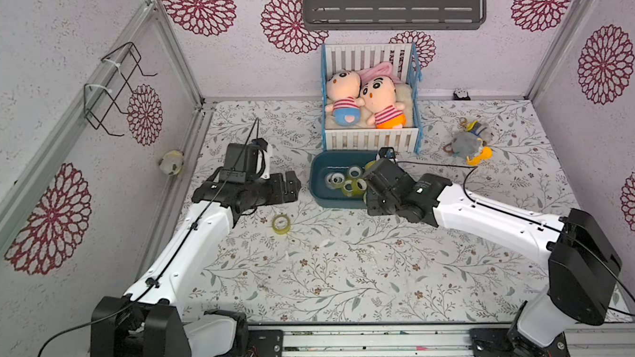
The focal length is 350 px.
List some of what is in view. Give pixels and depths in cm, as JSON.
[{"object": "yellow tape roll", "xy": [281, 224], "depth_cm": 94.5}]
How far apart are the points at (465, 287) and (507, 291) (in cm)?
9.7
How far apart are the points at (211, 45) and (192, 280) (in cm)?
82.6
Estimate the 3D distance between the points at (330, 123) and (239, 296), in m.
0.527
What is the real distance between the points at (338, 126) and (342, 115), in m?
0.042
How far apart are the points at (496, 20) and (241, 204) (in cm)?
91.0
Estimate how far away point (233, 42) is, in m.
1.109
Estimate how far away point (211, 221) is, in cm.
53.6
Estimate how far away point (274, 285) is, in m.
0.847
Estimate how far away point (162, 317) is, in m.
0.403
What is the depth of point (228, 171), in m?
0.650
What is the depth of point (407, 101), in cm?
109.7
